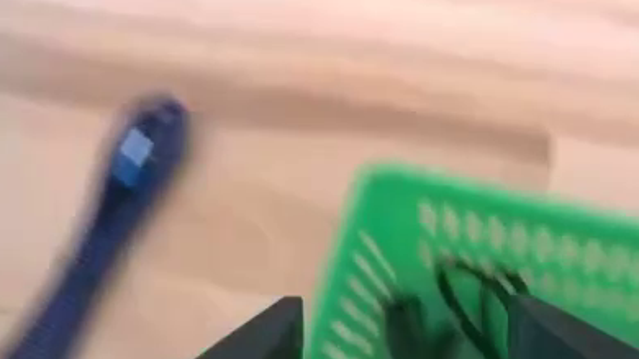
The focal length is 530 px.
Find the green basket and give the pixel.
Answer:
[628, 279]

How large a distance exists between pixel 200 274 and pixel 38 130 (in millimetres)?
117

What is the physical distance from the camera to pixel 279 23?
27.1cm

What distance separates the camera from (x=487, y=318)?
0.605 feet

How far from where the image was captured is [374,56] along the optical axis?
9.93 inches

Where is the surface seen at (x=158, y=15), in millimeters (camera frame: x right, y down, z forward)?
(-82, -83, 287)

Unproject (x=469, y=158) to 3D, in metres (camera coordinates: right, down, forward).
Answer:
(0.064, -0.009, 0.222)

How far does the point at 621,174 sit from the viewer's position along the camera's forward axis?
20.6 cm

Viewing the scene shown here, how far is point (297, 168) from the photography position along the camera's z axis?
23.6 cm

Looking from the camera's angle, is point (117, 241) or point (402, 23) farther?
point (402, 23)

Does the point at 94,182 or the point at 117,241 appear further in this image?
the point at 94,182

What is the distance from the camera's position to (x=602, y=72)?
8.91 inches

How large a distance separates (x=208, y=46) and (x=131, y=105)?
0.047 m

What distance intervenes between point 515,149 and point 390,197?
0.082 meters

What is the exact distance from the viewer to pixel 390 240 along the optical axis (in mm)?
180

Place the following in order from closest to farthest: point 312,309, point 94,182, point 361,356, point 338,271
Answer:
point 338,271 < point 361,356 < point 312,309 < point 94,182

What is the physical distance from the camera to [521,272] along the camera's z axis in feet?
0.558
